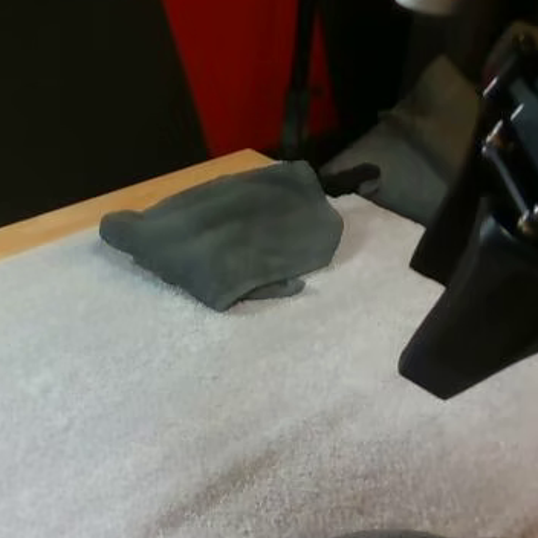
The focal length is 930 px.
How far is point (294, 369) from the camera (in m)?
0.504
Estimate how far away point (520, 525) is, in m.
0.416
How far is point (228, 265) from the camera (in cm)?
53.9
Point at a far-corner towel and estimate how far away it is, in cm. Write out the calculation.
Location: (226, 231)
Opposite edges: (209, 182), (239, 299)
Size in the image = sqrt((239 - 209)^2 + (299 - 182)^2) = 121 px
Actual size: about 7.5 cm
Depth = focal length * actual size / size in the image = 930 * 7.5 / 121 = 57.6 cm
